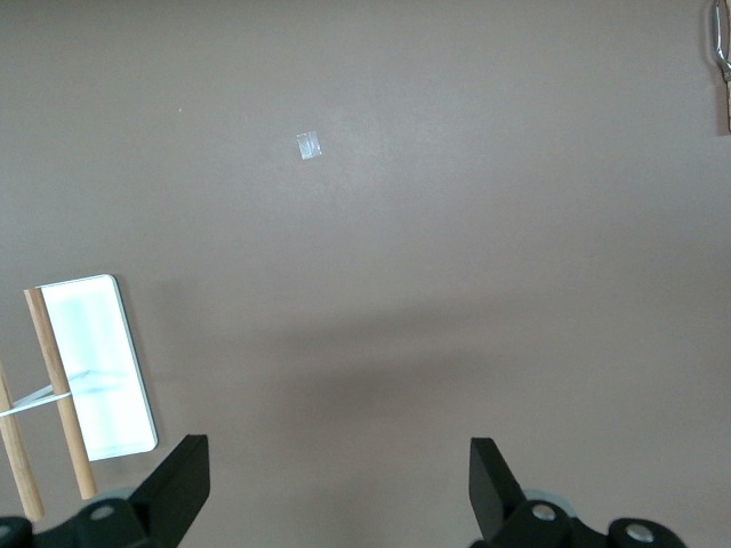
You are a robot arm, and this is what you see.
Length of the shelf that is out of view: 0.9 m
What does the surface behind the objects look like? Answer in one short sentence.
It is a plain, greyish, slightly shiny flat surface with some soft shadows.

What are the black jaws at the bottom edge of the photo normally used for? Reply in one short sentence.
They are normally used for gripping and picking up objects.

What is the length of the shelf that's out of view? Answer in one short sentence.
The shelf is 0.9 m long.

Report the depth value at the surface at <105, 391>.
The depth of the surface at <105, 391> is 0.582 m.

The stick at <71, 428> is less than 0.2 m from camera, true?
No.

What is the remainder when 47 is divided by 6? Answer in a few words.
The remainder is 5.

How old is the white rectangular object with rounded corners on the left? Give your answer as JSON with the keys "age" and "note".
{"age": null, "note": "The photo can't show how old it is."}

